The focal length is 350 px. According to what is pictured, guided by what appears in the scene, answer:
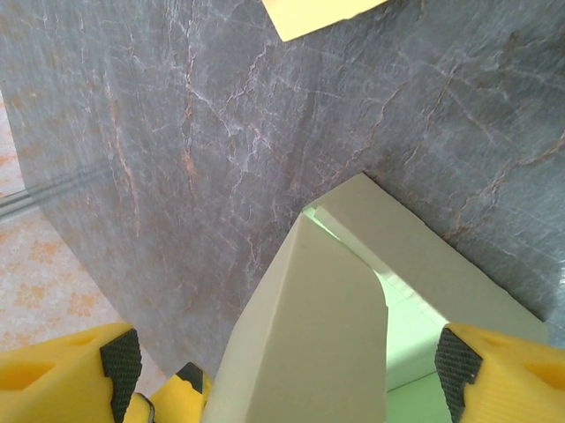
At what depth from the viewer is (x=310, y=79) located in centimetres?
16.1

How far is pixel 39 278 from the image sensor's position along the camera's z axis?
70.5cm

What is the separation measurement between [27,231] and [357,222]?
83.2 centimetres

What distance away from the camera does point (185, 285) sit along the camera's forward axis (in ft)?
1.24

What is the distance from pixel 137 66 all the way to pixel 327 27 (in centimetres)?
16.3

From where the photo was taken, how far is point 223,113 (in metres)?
0.21

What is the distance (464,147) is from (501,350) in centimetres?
8.2

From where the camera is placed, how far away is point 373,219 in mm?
147

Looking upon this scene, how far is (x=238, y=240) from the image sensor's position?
26.4cm

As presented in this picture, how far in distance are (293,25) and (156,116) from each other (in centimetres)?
15.3

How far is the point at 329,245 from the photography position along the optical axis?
0.14m

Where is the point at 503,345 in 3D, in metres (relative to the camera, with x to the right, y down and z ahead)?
(0.048, 0.030, 0.075)

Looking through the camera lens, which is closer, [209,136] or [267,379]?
[267,379]

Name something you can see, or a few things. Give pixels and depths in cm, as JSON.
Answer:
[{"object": "box wall", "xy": [309, 335], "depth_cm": 11.0}]

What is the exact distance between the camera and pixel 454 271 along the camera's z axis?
0.465 ft

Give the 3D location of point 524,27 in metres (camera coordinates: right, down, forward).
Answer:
(0.073, -0.055, 0.104)

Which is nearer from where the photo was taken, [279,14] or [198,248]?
[279,14]

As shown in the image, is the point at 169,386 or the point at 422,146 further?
the point at 169,386
